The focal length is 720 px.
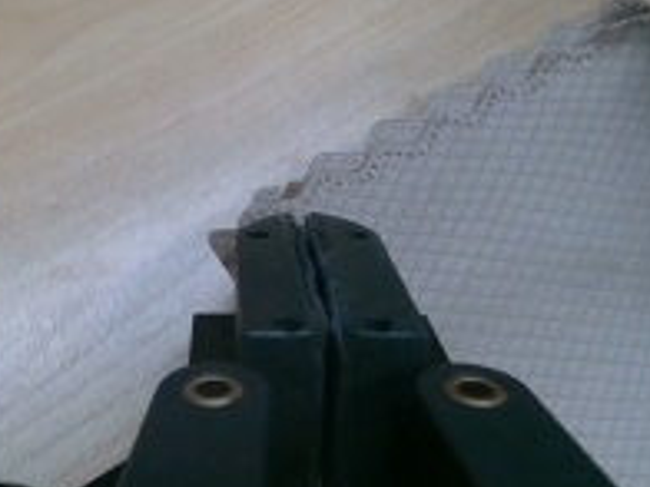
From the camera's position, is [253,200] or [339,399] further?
[253,200]

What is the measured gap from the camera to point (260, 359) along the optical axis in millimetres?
79

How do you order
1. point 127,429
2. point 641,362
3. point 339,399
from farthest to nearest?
1. point 641,362
2. point 127,429
3. point 339,399

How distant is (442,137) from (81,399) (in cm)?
7.7

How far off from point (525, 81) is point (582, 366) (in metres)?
0.052

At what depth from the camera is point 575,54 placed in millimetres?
133

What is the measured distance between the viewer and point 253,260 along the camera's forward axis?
94mm

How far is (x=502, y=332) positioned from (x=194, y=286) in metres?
0.055

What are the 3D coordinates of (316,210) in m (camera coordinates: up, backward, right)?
(0.005, -0.119, -0.002)

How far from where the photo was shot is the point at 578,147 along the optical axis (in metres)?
0.135

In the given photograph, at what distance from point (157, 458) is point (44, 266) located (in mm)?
76

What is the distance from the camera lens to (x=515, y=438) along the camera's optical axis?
6.7cm

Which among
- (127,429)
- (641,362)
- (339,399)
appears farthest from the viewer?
(641,362)

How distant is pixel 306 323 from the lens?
8.2 cm

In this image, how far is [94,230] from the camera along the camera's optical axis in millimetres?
132

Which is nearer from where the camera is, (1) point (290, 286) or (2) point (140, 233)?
(1) point (290, 286)

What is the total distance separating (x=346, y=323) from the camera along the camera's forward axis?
8.1 cm

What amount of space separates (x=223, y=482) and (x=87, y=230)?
0.083m

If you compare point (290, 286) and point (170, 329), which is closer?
point (290, 286)

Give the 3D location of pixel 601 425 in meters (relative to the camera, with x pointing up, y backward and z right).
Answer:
(-0.031, -0.130, 0.046)

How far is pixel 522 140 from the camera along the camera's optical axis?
13.3cm

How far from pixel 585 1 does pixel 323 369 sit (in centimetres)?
14.8

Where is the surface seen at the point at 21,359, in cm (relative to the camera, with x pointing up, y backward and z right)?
(-2.0, -11.9, -5.2)
